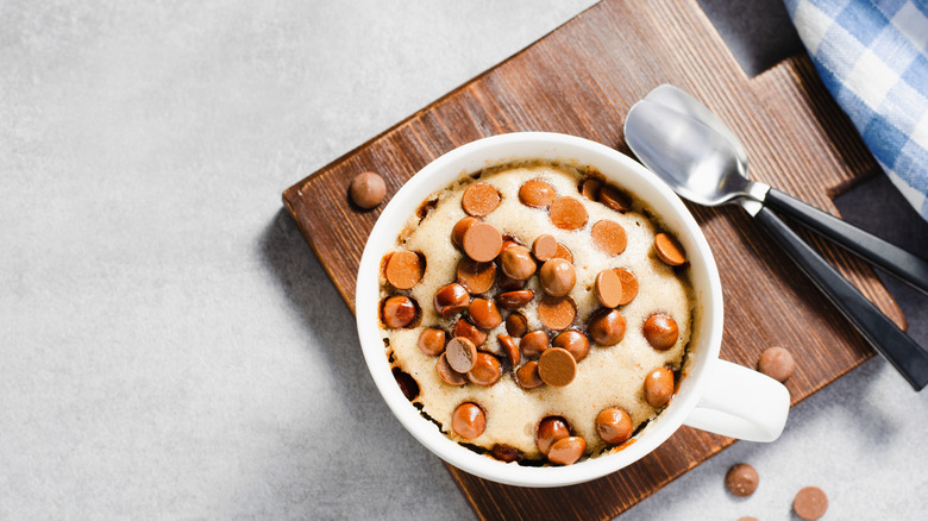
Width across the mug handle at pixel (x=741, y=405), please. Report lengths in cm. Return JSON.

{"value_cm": 2.5}

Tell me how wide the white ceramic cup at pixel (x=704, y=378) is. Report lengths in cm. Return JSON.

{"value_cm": 9.7}

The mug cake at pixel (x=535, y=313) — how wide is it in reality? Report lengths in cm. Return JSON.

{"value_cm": 9.1}

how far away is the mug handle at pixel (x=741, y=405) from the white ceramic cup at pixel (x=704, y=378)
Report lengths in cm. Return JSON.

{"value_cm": 1.6}

